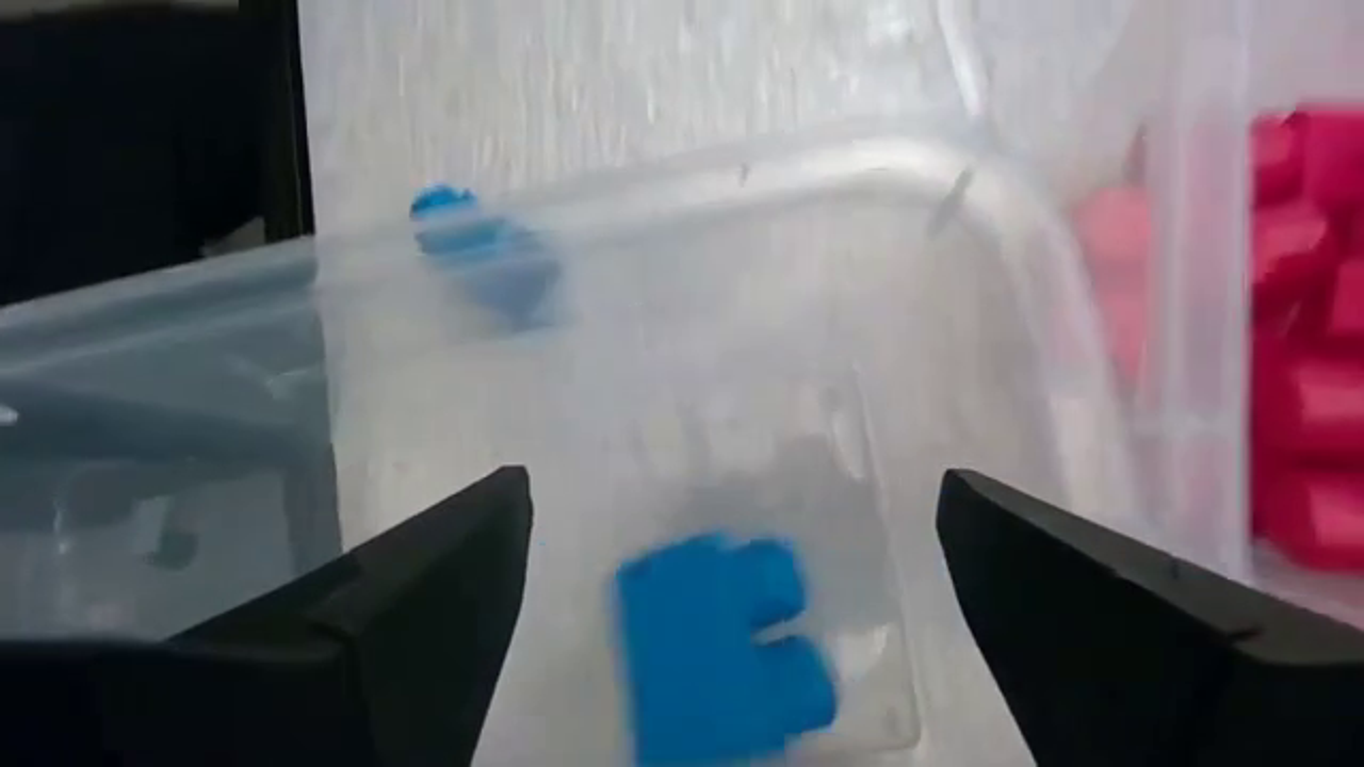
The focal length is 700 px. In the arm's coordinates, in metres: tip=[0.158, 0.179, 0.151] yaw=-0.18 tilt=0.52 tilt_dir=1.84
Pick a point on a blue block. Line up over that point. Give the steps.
Blue block: at (732, 693)
Spot straight below the gripper: (809, 476)
Error right in the picture ~ -0.024 m
Error up in the picture ~ -0.069 m
Picture right, in the arm's axes = (cos(yaw), sin(yaw)) = (cos(-0.18), sin(-0.18)) = (0.984, -0.179)
Picture up, in the arm's axes = (-sin(yaw), cos(yaw)) = (0.179, 0.984)
Move = error right * picture right + error up * picture up = -0.024 * (0.984, -0.179) + (-0.069) * (0.179, 0.984) = (-0.036, -0.064) m
New position = tip + move = (0.158, 0.179) + (-0.036, -0.064) = (0.122, 0.115) m
Distance to move = sqrt((-0.036)**2 + (-0.064)**2) = 0.073 m
Lined up before the move (within 0.02 m)? 0.073 >= 0.02, so no
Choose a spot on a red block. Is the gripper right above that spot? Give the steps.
Red block: at (1294, 248)
Spot straight below the gripper: (809, 476)
Error right in the picture ~ 0.144 m
Error up in the picture ~ 0.068 m
Picture right, in the arm's axes = (cos(yaw), sin(yaw)) = (cos(-0.18), sin(-0.18)) = (0.984, -0.179)
Picture up, in the arm's axes = (-sin(yaw), cos(yaw)) = (0.179, 0.984)
Move = error right * picture right + error up * picture up = 0.144 * (0.984, -0.179) + 0.068 * (0.179, 0.984) = (0.154, 0.041) m
New position = tip + move = (0.158, 0.179) + (0.154, 0.041) = (0.312, 0.220) m
Distance to move = sqrt(0.154**2 + 0.041**2) = 0.159 m
Lined up (within 0.02 m)? 0.159 >= 0.02, so no
